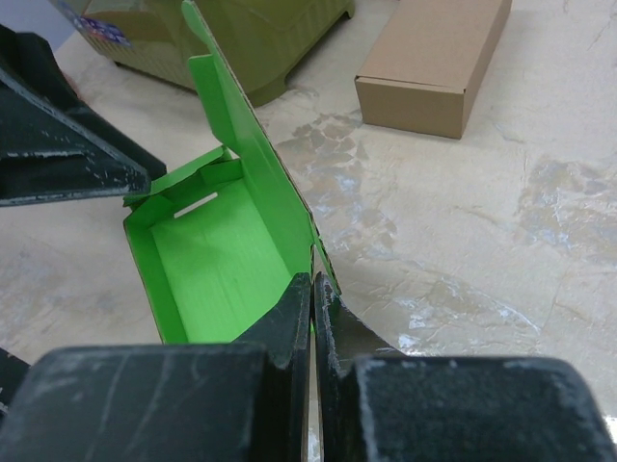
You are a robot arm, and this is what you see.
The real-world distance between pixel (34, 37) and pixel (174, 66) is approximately 6.6 inches.
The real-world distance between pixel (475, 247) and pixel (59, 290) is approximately 14.6 inches.
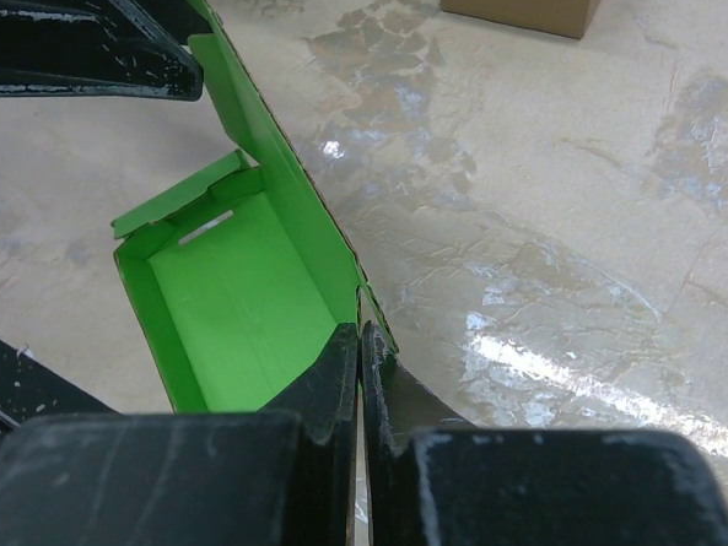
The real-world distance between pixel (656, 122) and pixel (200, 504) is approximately 11.6 inches.
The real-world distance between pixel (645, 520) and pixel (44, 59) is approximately 7.7 inches.
